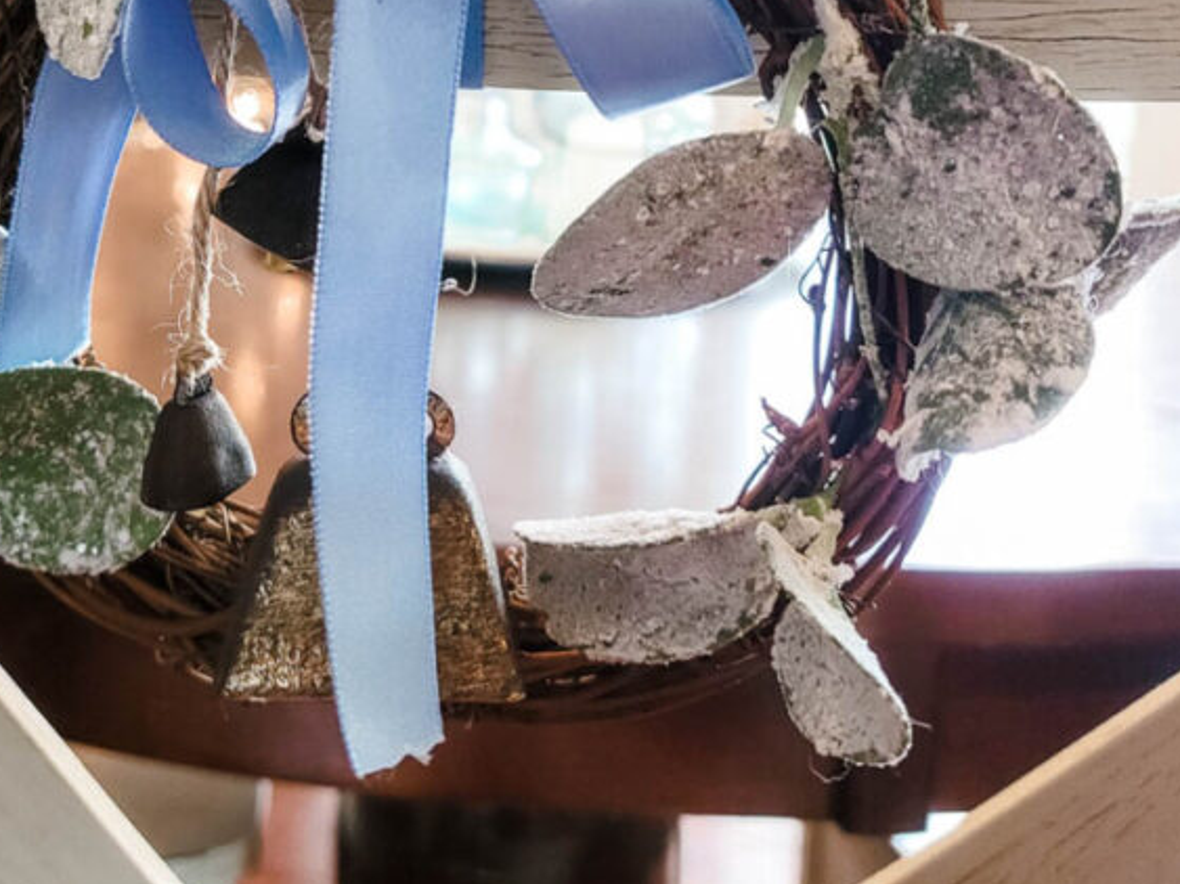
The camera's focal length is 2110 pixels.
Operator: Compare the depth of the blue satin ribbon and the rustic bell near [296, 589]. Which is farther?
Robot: rustic bell
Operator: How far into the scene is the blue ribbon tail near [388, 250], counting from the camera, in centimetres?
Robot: 38
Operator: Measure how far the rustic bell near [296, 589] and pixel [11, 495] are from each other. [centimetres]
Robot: 6
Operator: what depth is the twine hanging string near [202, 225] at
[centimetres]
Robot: 43
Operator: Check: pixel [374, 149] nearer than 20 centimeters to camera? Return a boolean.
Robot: false
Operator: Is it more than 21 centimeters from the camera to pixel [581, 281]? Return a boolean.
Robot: true
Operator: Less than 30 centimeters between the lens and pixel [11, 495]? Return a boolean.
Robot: false
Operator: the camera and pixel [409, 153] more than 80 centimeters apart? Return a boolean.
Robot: false
